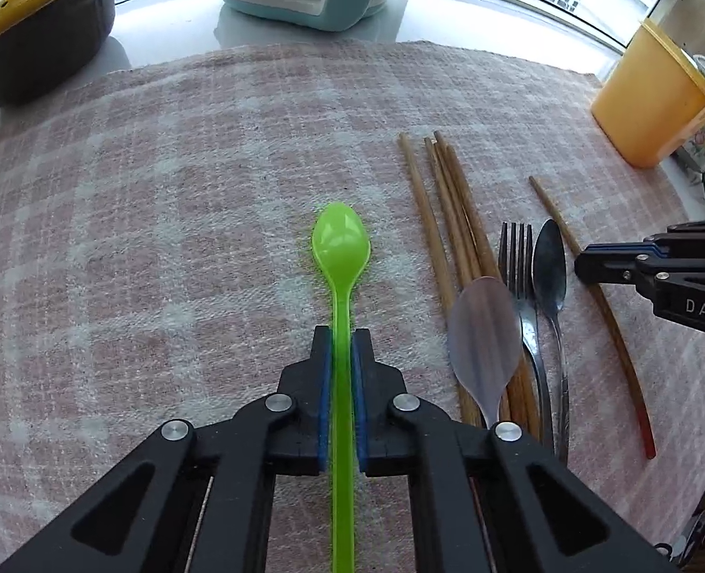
1. So which is further, the point at [530, 110] or the pink checked cloth at [147, 237]?
point at [530, 110]
2. Say whether the metal spoon at [549, 264] sits closer to the lens than the point at [275, 23] does.
Yes.
3. If you measured straight from the metal fork at [519, 264] to the metal spoon at [549, 264] with a ruler, what would you get? (Unit: centimeters) Leave out the unit.
1.9
4. how far away is the green plastic spoon at [341, 242] from the camera in this shot
(Unit: centimeters) Leave out the unit.
13.5
5. I'd like the distance from the camera to the metal fork at [519, 264]. (Unit: centimeters) Leave out the unit.
15.5
6. Which has the larger distance to the camera, the point at [257, 19] or the point at [171, 225]?
point at [257, 19]
7. Work out how far the point at [285, 121] is from the camera's viewpoint. (Unit: centimeters) Leave out the unit.
16.4
8. Now find how far the pink checked cloth at [147, 237] is from the green plastic spoon at [341, 242]. (Unit: centimeters) Leave out the unit.
8.7
